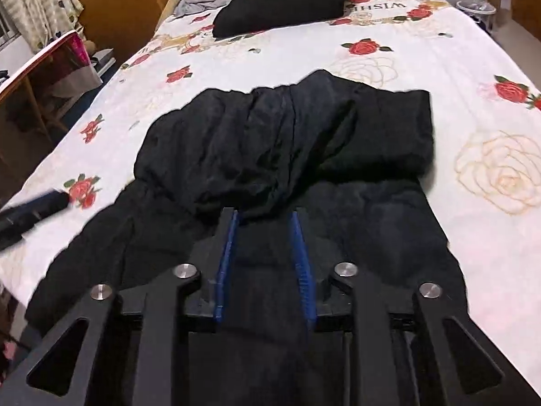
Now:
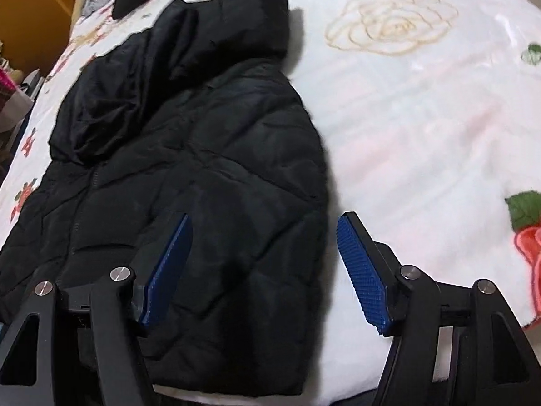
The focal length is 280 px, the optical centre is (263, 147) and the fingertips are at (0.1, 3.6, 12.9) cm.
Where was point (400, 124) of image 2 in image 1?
[506, 286]
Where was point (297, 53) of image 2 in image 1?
[430, 178]
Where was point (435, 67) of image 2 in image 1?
[533, 234]
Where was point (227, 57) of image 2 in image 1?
[385, 171]
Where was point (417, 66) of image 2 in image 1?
[521, 230]
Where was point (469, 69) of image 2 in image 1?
out of view
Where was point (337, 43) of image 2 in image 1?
[464, 181]
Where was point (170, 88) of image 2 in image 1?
[314, 176]
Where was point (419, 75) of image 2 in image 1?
[522, 240]
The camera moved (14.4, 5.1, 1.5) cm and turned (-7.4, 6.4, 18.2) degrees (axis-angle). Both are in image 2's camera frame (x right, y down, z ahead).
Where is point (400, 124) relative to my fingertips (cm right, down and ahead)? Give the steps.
In image 1: (506, 286)
Lens distortion: too large to triangulate
Depth ~ 20.2 cm
Right of the camera ~ 10.8 cm
Down from the camera ~ -1.8 cm
Offset = (right, down, depth) - fingertips = (10.8, -1.8, 20.2) - (0.1, 3.6, 12.9) = (10.7, -5.4, 7.3) cm
Between the fingers? no
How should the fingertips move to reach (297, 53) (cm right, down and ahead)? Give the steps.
In image 1: (430, 178)
Lens distortion: too large to triangulate
Depth ~ 34.1 cm
Right of the camera ~ 4.3 cm
Down from the camera ~ -11.9 cm
Offset = (right, down, depth) - fingertips = (4.3, -11.9, 34.1) - (0.1, 3.6, 12.9) = (4.2, -15.5, 21.2) cm
Between the fingers? no
